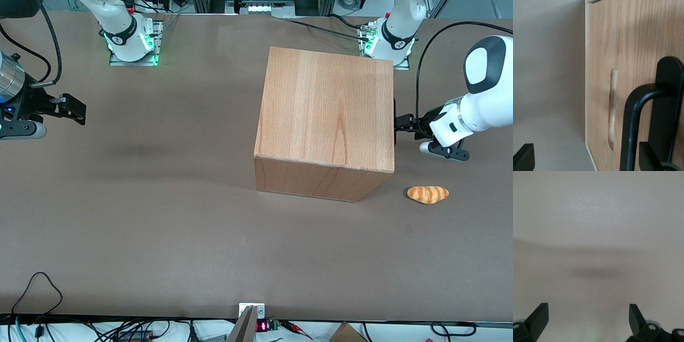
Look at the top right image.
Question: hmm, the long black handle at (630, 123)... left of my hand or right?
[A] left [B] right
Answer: B

